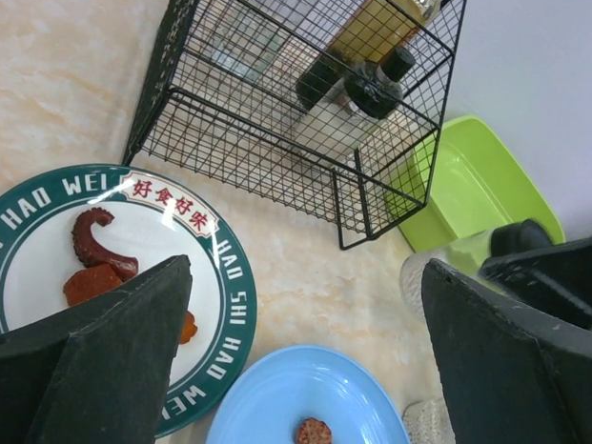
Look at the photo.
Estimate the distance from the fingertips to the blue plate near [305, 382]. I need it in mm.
Something like 230 mm.
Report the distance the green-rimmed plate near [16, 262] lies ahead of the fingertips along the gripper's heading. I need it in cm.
Still 6.4 cm.
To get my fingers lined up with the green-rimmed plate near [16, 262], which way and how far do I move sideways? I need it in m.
0.184 m to the left, approximately.
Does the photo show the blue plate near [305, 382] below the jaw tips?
Yes.
